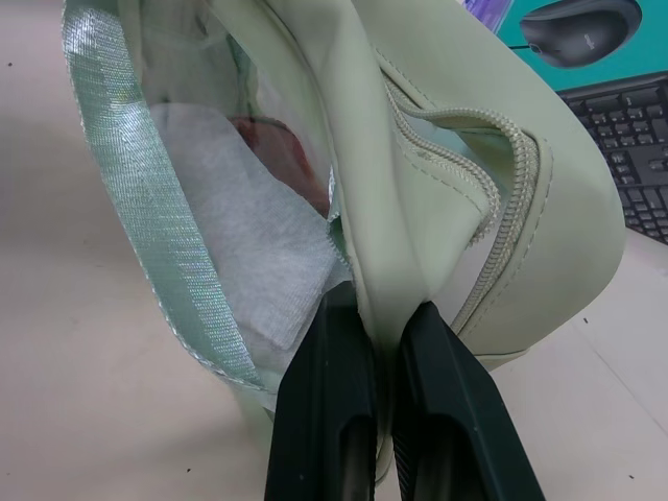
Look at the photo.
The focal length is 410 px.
Distance from camera to point x=481, y=182: does it exceed 62mm? Return a boolean.
Answer: true
What's the distance from my viewpoint to point x=476, y=312?
Answer: roughly 96mm
Please tell me the depth of point x=647, y=23 as seen from the camera.
Answer: roughly 278mm
Distance of point x=497, y=156 from the lens?
Answer: roughly 95mm
